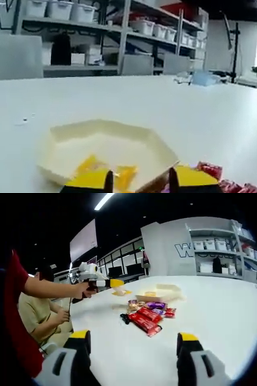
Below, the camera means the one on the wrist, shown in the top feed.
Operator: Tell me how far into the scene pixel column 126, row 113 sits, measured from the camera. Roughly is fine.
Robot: 54 centimetres
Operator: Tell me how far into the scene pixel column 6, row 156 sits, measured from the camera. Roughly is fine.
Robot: 24 centimetres
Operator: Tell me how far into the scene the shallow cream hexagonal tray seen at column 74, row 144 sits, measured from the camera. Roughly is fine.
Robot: 31 centimetres
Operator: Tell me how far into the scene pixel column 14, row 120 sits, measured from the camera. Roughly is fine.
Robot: 38 centimetres
